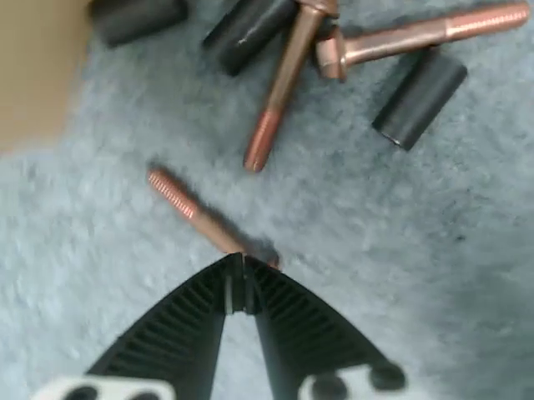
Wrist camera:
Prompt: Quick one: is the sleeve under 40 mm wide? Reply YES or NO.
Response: YES

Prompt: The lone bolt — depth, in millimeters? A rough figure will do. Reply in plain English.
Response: Maybe 168 mm.

